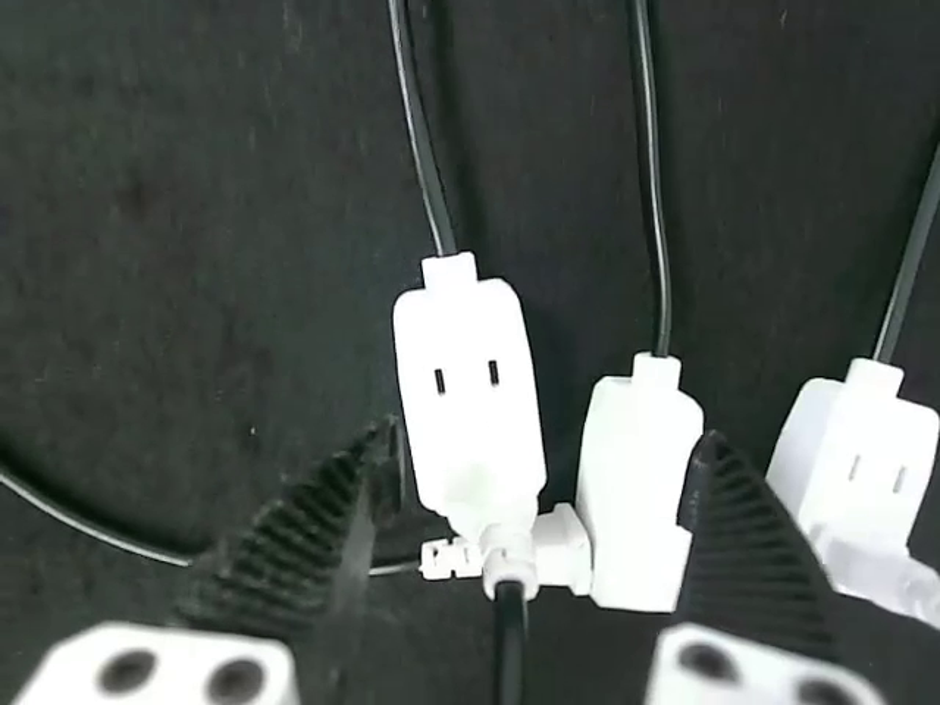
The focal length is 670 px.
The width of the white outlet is 1 inch.
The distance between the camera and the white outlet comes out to 5 inches.
